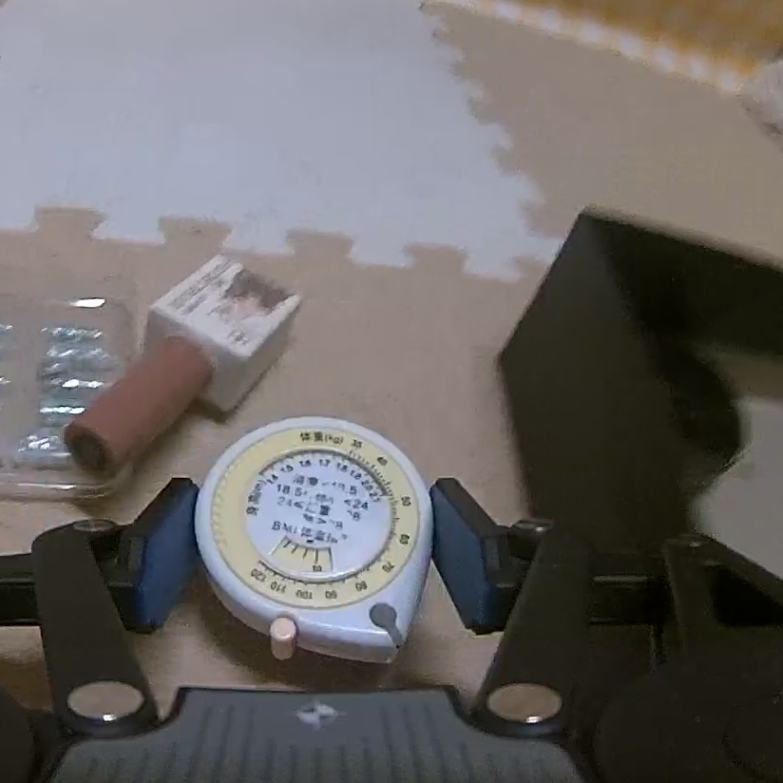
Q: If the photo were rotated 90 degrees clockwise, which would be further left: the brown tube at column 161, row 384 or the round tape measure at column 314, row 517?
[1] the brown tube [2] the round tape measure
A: 2
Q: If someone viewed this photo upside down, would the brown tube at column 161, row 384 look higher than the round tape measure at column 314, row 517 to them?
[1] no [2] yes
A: 1
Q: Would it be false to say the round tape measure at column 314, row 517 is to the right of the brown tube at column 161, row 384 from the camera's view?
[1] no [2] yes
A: 1
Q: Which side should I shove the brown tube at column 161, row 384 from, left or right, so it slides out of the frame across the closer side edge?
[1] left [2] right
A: 2
